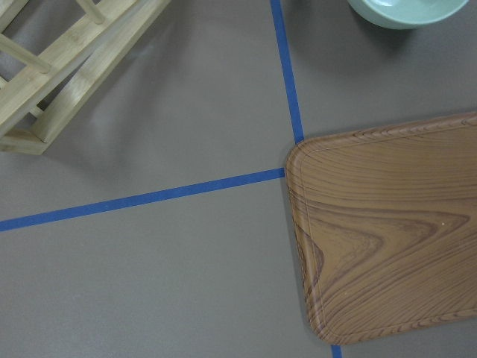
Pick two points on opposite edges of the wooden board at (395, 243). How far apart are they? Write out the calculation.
Real size ≈ 21.2 cm
Edges: (378, 128), (409, 329)
Apparent size = √((409 - 378)² + (329 - 128)²) = 203 px
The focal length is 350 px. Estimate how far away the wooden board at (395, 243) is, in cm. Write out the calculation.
Distance from the camera = focal length · real size / apparent size = 350 · 21.2 / 203 = 36.6 cm
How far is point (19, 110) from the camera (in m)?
0.256
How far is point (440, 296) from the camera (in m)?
0.363
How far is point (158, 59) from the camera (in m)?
0.347
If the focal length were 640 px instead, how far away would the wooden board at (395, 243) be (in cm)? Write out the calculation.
Distance from the camera = focal length · real size / apparent size = 640 · 21.2 / 203 = 66.8 cm
